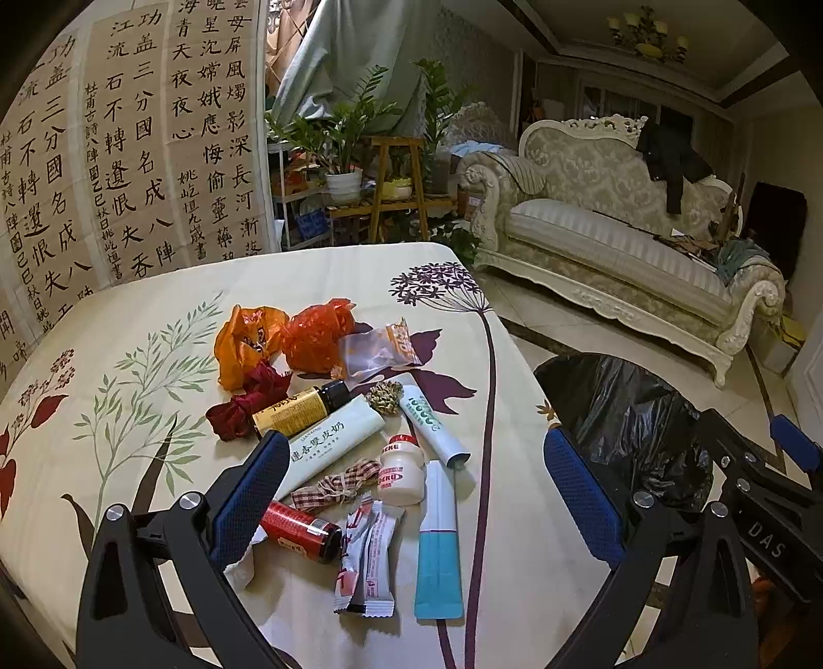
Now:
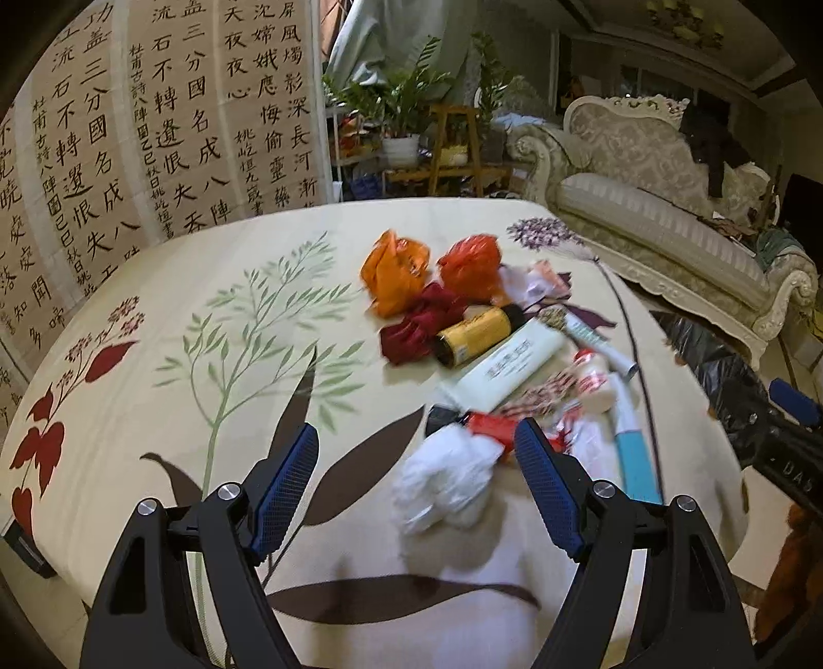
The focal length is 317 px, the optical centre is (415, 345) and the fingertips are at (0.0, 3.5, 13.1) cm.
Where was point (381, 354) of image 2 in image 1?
[213, 430]
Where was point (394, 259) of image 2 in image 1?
[231, 338]
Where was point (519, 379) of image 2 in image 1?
[320, 465]
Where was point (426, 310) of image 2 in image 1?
[255, 388]
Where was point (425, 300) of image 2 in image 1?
[254, 379]
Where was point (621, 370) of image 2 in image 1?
[442, 458]
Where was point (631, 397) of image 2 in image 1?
[457, 487]
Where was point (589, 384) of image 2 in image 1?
[382, 479]
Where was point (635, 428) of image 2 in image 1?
[447, 527]
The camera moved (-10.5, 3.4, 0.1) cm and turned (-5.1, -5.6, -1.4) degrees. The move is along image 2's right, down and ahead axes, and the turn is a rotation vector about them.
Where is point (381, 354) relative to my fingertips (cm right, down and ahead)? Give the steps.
Match in image 1: (213, 430)
Lens distortion: too large to triangulate
Depth ≈ 20.3 cm
Right of the camera = (x − centre x) × depth / focal length = (381 − 415) × 20.3 / 317 = -2.2 cm
Down from the camera = (y − centre y) × depth / focal length = (354 − 345) × 20.3 / 317 = 0.6 cm
Offset = (right, down, depth) − fingertips = (-2.2, 0.6, 20.3) − (0.0, 3.5, 13.1) = (-2.2, -2.9, 7.2) cm
If I closed now, would that point be between the fingertips? no
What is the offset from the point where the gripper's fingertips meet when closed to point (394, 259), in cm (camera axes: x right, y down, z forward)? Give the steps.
Match in image 1: (231, 338)
Lens distortion: too large to triangulate
Depth ≈ 22.4 cm
Right of the camera ≈ -1.5 cm
Down from the camera ≈ -6.3 cm
Offset = (right, down, depth) − fingertips = (-1.5, -6.3, 22.4) − (0.0, 3.5, 13.1) = (-1.5, -9.8, 9.3) cm
If I closed now, would that point be between the fingertips? no
